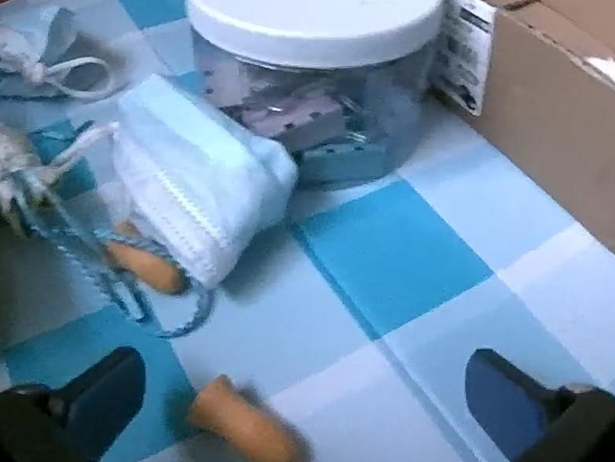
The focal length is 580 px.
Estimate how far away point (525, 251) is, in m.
0.210
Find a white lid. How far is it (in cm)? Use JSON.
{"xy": [315, 2], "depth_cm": 19.2}
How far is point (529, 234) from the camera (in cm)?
21.5
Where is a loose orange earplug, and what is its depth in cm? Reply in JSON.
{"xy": [247, 422], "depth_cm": 15.1}
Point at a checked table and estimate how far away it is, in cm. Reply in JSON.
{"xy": [393, 256], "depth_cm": 20.7}
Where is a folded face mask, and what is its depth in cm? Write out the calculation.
Position in the image: (198, 186)
Edges: (136, 225), (234, 121)
Apparent span = √((234 - 136)² + (225 - 121)²) = 143 px
Actual span ≈ 4.9 cm
Distance from the camera = focal length · actual span / apparent span = 580 · 4.9 / 143 = 19.9 cm
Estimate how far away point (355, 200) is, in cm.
22.6
